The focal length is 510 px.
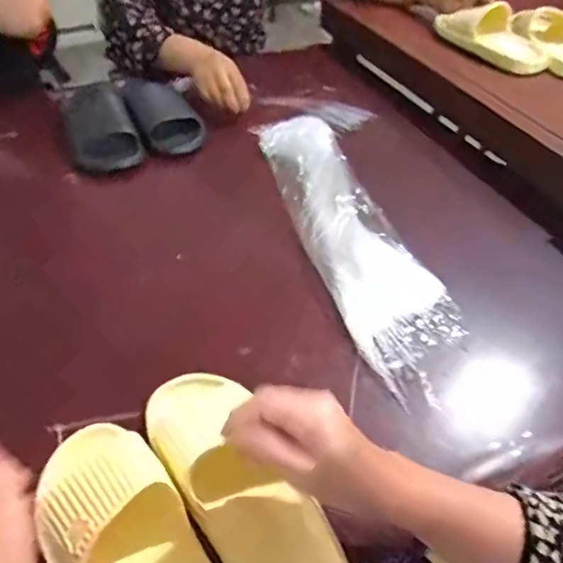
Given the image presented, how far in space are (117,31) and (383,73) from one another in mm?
546

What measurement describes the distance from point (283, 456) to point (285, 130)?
590mm

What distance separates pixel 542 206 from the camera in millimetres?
696

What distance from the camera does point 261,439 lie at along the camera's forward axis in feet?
1.158

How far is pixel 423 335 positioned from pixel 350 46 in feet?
2.630

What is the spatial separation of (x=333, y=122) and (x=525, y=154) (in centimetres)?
34.8

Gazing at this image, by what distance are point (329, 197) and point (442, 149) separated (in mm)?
254

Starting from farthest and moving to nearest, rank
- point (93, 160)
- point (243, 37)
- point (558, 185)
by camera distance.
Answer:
point (243, 37)
point (93, 160)
point (558, 185)

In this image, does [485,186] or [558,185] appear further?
[485,186]

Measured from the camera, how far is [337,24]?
1.118 metres

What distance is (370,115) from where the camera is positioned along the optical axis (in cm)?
92.8

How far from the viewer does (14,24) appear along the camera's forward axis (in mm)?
894

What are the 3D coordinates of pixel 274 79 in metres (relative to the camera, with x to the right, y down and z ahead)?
(-0.018, -0.496, 1.248)

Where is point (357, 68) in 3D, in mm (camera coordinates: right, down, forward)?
(166, -470, 1119)

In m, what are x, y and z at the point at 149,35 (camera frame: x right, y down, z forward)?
(-0.243, -0.455, 0.940)

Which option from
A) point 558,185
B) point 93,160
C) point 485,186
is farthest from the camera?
point 93,160

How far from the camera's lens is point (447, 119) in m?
0.873

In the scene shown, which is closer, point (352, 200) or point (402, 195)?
point (352, 200)

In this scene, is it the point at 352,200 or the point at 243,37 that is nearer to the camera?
the point at 352,200

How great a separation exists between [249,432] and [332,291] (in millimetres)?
267

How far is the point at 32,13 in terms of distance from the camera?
888 millimetres

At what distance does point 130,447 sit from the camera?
44.6 centimetres

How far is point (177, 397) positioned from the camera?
1.616ft
